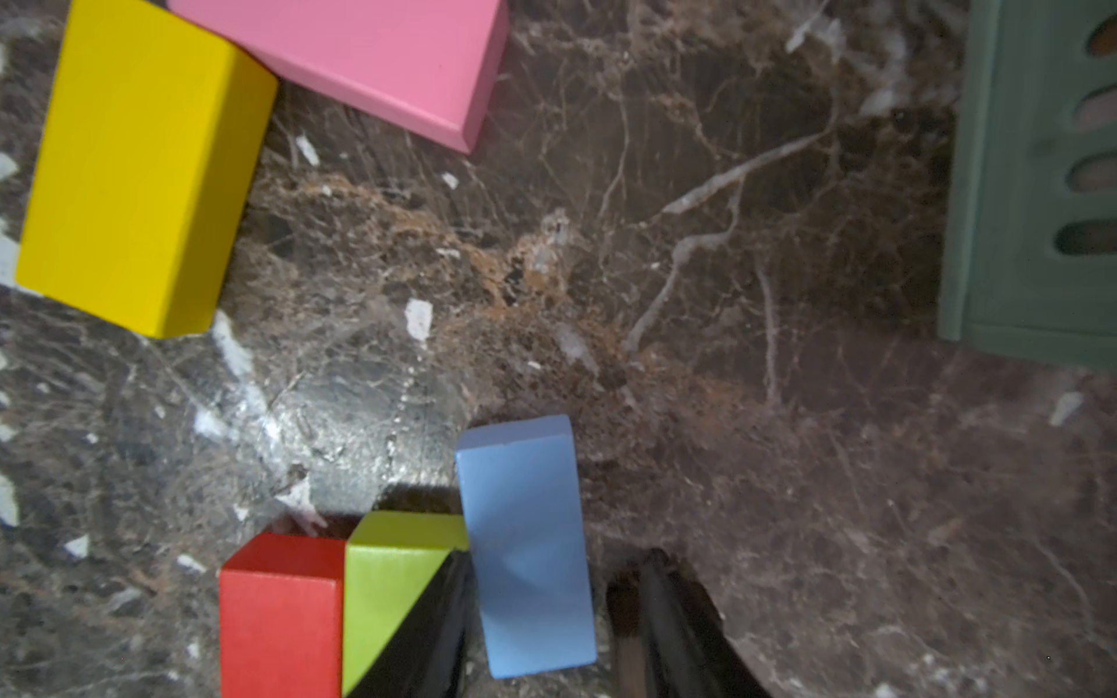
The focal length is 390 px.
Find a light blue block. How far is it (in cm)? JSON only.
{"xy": [518, 466], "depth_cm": 9.2}
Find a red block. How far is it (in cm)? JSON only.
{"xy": [284, 575], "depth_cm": 9.5}
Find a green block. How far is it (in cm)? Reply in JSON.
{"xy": [397, 548], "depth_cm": 9.5}
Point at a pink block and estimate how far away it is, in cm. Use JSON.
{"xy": [405, 59], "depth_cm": 7.9}
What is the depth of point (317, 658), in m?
0.10
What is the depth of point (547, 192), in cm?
9.9
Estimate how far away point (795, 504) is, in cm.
11.6
